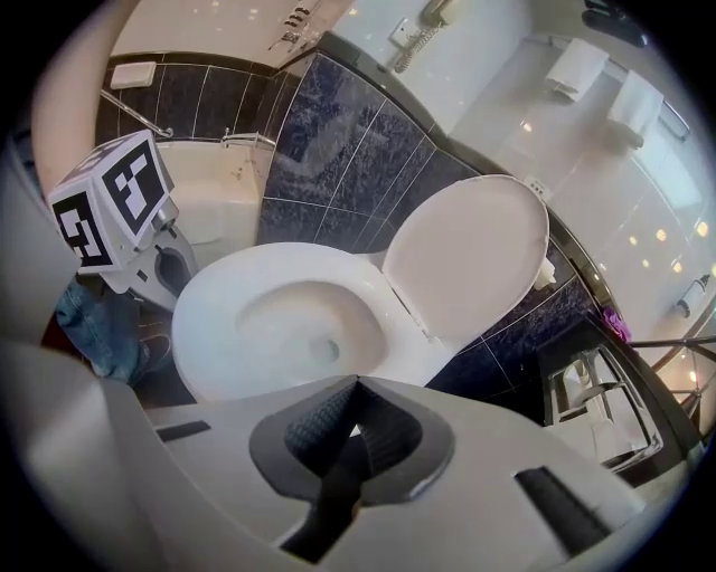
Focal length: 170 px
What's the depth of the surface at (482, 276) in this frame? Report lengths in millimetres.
The depth is 350 mm.
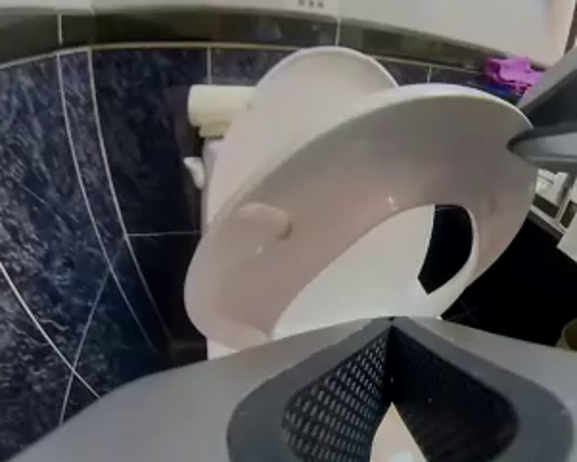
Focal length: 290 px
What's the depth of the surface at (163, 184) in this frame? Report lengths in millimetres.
The depth is 637 mm.
